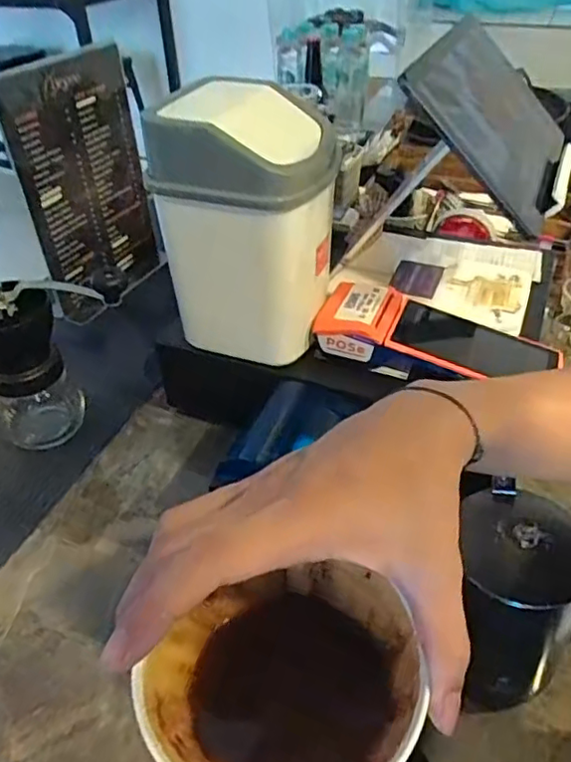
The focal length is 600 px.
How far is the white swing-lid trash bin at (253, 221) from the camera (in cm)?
53.3
